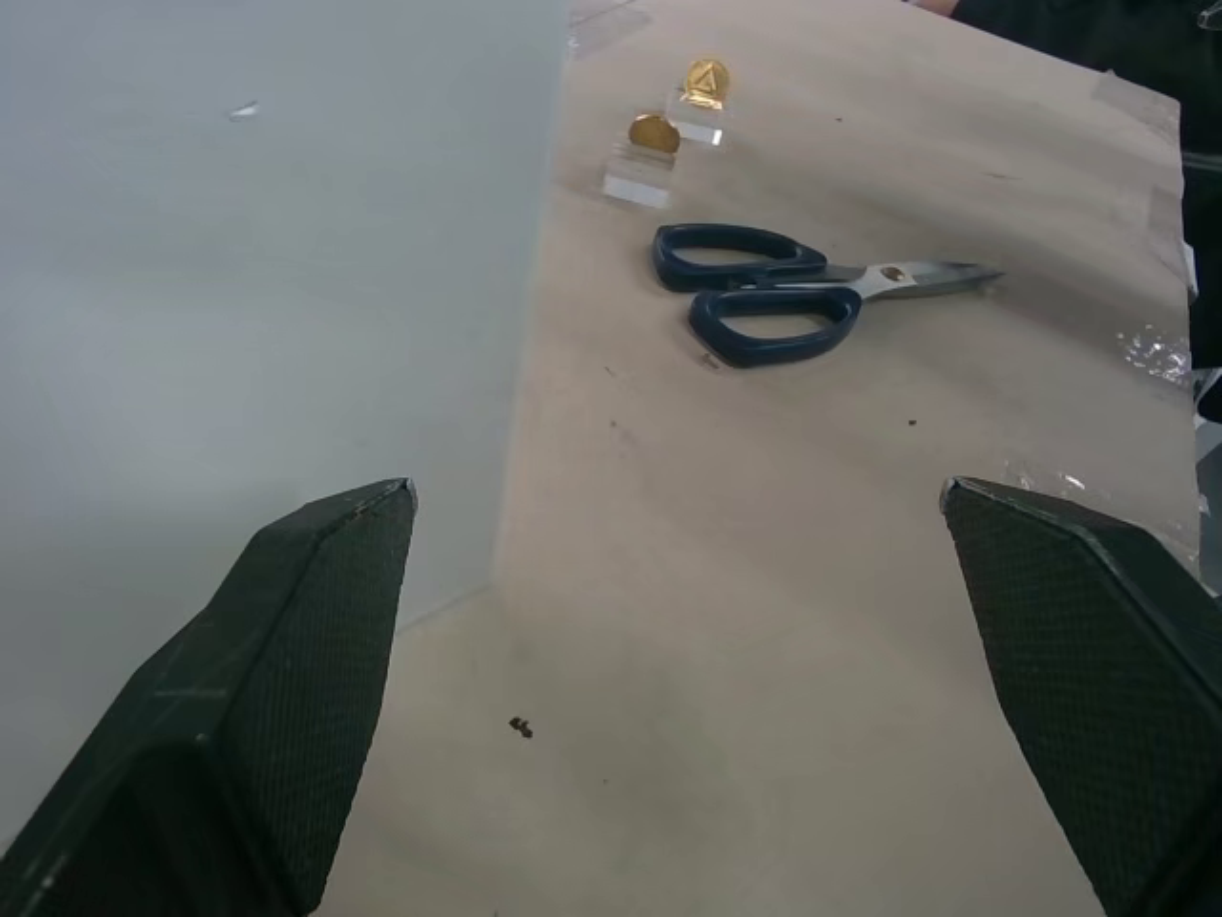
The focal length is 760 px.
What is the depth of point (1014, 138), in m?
0.471
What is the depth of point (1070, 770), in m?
0.073
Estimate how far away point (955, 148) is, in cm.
43.9
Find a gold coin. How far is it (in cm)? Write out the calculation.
Location: (652, 132)
Endpoints: (632, 125), (678, 138)
Span in pixels = sqrt((678 - 632)**2 + (138 - 125)**2) = 48 px
Real span ~ 2.1 cm
Depth = focal length * real span / span in pixels = 760 * 2.1 / 48 = 33.2 cm
